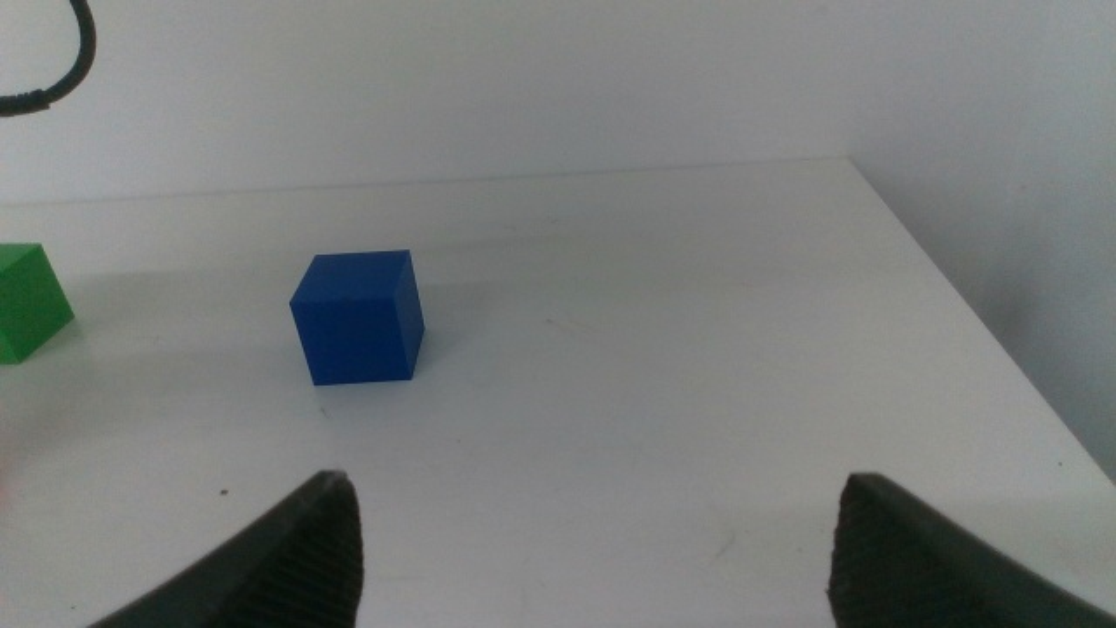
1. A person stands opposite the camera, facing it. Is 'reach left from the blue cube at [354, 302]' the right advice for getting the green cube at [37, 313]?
No
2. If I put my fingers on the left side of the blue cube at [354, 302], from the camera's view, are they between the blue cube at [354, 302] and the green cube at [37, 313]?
Yes
